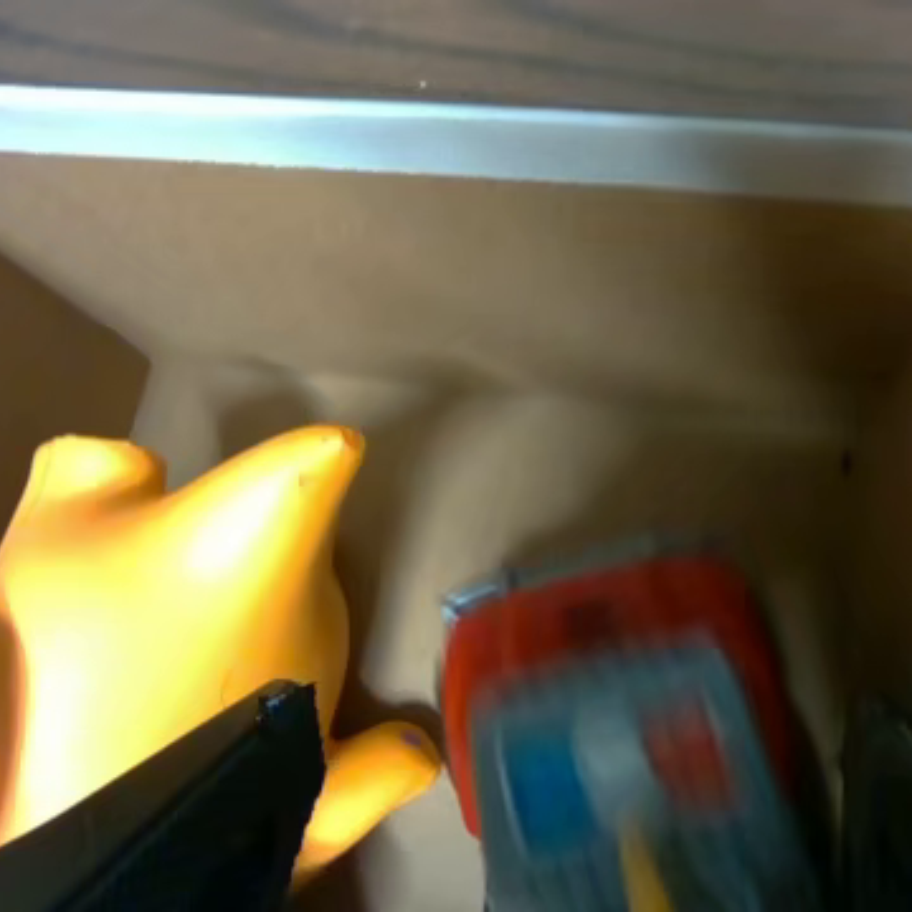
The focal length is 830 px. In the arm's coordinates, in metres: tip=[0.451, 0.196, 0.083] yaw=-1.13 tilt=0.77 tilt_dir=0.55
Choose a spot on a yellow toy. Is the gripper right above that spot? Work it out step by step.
Yellow toy: at (163, 599)
Going straight down, the gripper lands at: (585, 752)
Offset right in the picture ~ -0.070 m
Offset up in the picture ~ 0.022 m
Picture right, in the arm's axes = (cos(yaw), sin(yaw)) = (cos(-1.13), sin(-1.13)) = (0.427, -0.904)
Picture up, in the arm's axes = (-sin(yaw), cos(yaw)) = (0.904, 0.427)
Move = offset right * picture right + offset up * picture up = -0.070 * (0.427, -0.904) + 0.022 * (0.904, 0.427) = (-0.010, 0.073) m
New position = tip + move = (0.451, 0.196) + (-0.010, 0.073) = (0.441, 0.269) m
Distance to move = sqrt((-0.010)**2 + 0.073**2) = 0.074 m
Lined up (within 0.02 m)? 0.074 >= 0.02, so no
